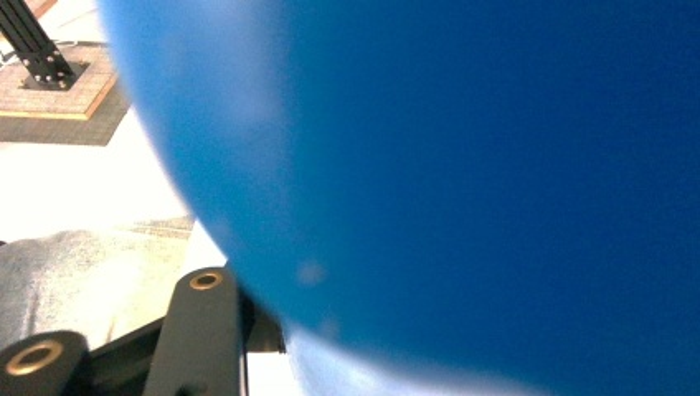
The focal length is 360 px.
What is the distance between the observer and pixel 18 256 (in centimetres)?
28.6

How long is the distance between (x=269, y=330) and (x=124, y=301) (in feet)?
0.821

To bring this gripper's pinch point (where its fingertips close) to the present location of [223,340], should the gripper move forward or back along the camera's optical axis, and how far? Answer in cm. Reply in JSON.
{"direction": "back", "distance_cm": 4.8}

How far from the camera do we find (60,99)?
117.6 centimetres

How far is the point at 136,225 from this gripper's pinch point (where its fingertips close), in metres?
0.291

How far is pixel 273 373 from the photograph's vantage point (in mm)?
172

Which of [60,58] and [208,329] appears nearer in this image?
[208,329]

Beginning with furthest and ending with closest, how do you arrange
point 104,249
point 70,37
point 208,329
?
point 70,37 > point 104,249 > point 208,329

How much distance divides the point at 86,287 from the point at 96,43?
60.05 inches

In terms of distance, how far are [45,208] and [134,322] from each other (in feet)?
3.125

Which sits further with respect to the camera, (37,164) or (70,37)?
(70,37)

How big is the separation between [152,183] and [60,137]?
386mm

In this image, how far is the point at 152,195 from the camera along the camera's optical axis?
0.993m

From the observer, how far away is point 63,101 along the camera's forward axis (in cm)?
117.4

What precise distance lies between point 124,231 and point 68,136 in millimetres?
1082

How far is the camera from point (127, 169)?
3.462ft

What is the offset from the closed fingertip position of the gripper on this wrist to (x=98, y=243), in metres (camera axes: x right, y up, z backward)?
(-0.222, -0.032, -0.190)

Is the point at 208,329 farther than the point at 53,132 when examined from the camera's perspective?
No

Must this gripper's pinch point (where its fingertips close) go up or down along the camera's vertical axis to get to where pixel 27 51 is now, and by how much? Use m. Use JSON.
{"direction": "up", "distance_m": 0.454}

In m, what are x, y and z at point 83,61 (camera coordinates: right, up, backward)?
(-0.981, 0.501, -1.313)

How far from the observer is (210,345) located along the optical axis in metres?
0.063

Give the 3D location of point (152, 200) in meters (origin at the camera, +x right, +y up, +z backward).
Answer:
(-0.540, -0.008, -0.982)

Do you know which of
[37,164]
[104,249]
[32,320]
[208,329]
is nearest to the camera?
[208,329]

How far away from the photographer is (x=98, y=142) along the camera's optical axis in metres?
1.115

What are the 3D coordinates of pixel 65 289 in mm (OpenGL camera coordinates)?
(-215, -70, -270)

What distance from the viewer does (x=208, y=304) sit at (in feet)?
0.246

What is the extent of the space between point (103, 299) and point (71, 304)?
21mm
